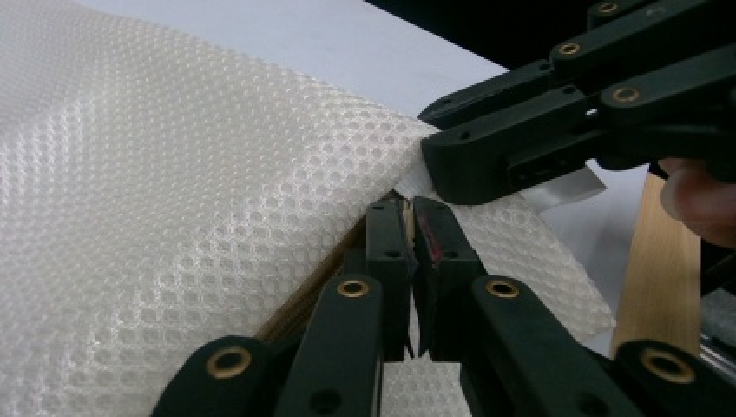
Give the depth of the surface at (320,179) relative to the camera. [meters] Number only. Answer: 0.107
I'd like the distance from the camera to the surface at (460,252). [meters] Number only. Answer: 0.072
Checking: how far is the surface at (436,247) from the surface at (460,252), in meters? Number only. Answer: 0.005
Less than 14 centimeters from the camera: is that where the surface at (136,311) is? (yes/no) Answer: Yes.
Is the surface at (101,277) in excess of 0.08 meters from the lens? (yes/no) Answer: Yes.
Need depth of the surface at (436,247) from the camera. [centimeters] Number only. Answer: 7.5
